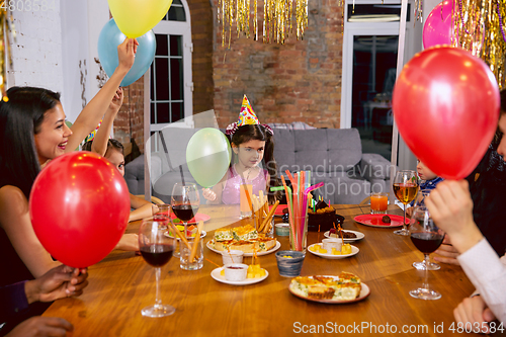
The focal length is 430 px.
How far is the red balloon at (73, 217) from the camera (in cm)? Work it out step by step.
Opposite edges: (79, 151), (79, 268)
Real size: about 25.0 cm
Size in pixels = 268 - 151 = 117 px
Distance = focal length * real size / size in pixels = 430 * 25.0 / 117 = 91.9 cm
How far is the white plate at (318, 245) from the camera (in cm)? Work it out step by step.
Opposite edges: (307, 249), (357, 253)
Real size: about 15.2 cm
Size in pixels = sqrt((357 - 307)^2 + (253 - 249)^2) = 50 px
Distance = focal length * real size / size in pixels = 430 * 15.2 / 50 = 130.7 cm
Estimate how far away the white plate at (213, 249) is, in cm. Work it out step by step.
Opposite edges: (206, 246), (280, 247)
Real size: about 23.3 cm
Size in pixels = sqrt((280 - 206)^2 + (247 - 246)^2) = 74 px
Distance = focal length * real size / size in pixels = 430 * 23.3 / 74 = 135.4 cm
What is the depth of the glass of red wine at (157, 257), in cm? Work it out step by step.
Opposite edges: (157, 216), (157, 317)
Real size: about 22.6 cm
Size in pixels = 317 - 216 = 101 px
Distance = focal length * real size / size in pixels = 430 * 22.6 / 101 = 96.2 cm
